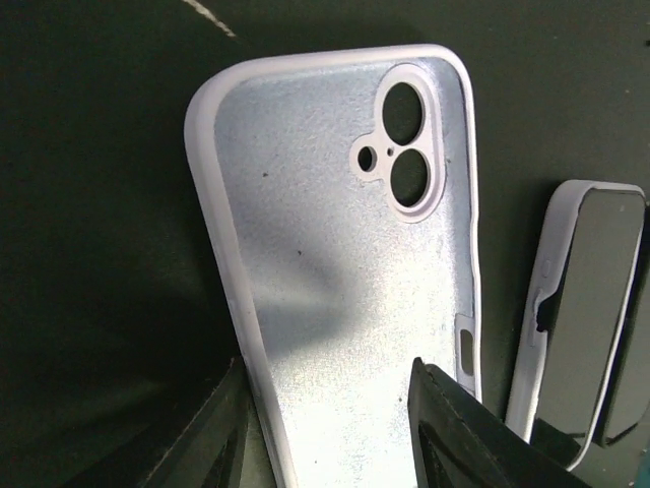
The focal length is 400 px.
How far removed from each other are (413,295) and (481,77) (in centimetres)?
7.2

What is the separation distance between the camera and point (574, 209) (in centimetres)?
15.3

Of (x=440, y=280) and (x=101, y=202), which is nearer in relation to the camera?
(x=101, y=202)

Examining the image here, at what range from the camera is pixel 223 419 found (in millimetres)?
76

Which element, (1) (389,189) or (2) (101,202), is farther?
(1) (389,189)

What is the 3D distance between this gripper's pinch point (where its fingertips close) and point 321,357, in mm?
17

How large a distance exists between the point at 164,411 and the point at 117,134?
5.9 cm

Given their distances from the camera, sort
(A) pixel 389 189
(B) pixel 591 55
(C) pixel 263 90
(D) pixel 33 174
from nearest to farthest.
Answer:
(D) pixel 33 174 → (C) pixel 263 90 → (A) pixel 389 189 → (B) pixel 591 55

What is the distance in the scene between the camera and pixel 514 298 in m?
0.163

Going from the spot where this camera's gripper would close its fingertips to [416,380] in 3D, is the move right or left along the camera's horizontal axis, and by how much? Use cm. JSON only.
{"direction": "right", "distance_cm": 2.0}

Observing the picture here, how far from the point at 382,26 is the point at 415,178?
4.1 cm

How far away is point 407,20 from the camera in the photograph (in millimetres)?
104

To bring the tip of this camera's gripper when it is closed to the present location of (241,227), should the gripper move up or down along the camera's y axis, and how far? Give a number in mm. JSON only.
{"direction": "up", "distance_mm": 38}

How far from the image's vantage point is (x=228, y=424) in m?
0.080

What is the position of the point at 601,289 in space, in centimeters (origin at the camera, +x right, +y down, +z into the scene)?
(13.1, 2.0, 18.7)

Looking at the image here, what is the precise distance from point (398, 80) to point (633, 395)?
27.1 centimetres

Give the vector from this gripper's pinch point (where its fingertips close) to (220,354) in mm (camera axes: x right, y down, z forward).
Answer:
(-25, -8, -3)

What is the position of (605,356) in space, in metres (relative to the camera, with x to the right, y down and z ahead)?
(0.147, 0.057, 0.208)

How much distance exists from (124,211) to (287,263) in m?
0.039

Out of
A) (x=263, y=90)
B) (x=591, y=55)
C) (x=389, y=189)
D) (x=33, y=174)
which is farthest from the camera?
(x=591, y=55)

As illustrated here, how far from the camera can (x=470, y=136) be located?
0.123 m

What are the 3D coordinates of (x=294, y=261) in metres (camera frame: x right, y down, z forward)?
(-0.008, 0.004, 0.101)

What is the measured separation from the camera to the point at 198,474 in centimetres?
6.5

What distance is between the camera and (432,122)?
0.115 metres

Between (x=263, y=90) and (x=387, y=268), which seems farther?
(x=387, y=268)

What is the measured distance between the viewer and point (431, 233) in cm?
12.4

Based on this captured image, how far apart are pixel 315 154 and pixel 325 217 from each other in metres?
0.016
